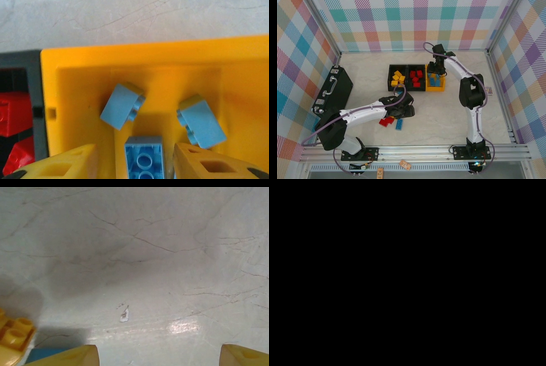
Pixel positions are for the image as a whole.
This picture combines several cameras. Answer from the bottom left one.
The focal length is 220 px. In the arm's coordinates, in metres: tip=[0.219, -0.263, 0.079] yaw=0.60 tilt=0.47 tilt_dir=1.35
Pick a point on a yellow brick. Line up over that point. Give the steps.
Yellow brick: at (8, 329)
Spot straight below the gripper: (127, 314)
Offset right in the picture: about -0.066 m
Offset up in the picture: about 0.005 m (as if seen from straight overhead; perspective puts the point's pixel below the landing spot)
Picture right, in the arm's axes = (cos(yaw), sin(yaw)) = (cos(0.60), sin(0.60)) = (0.825, 0.565)
Picture up, in the arm's axes = (-sin(yaw), cos(yaw)) = (-0.565, 0.825)
Move = offset right * picture right + offset up * picture up = -0.066 * (0.825, 0.565) + 0.005 * (-0.565, 0.825) = (-0.057, -0.033) m
New position = tip + move = (0.219, -0.263) + (-0.057, -0.033) = (0.162, -0.296) m
Distance to move = sqrt((-0.057)^2 + (-0.033)^2) = 0.066 m
Already lined up (within 0.02 m)? 0.066 >= 0.02, so no
